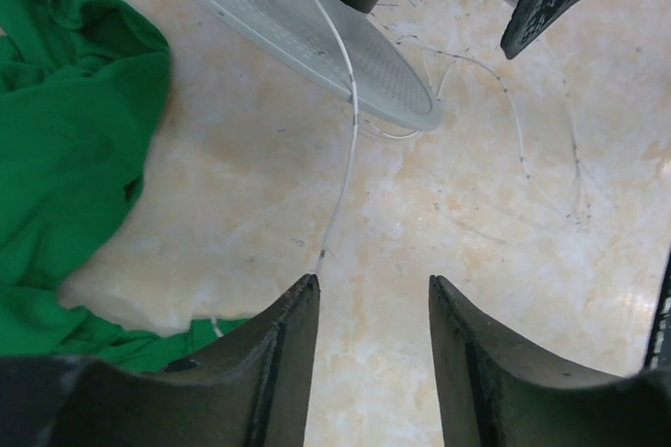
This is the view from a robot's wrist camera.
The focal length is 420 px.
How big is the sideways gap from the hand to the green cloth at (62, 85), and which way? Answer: left: 20 centimetres
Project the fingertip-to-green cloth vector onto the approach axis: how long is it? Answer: 16 centimetres
